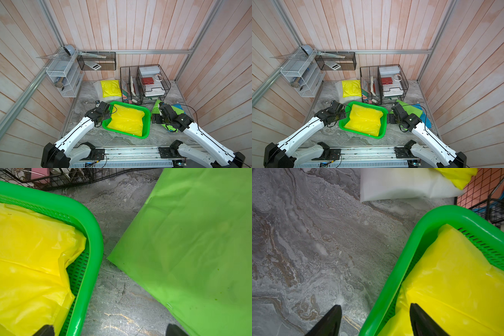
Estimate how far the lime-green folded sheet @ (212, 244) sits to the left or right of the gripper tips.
5.2 inches to the right.
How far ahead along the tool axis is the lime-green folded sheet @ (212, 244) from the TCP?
3.9 inches.
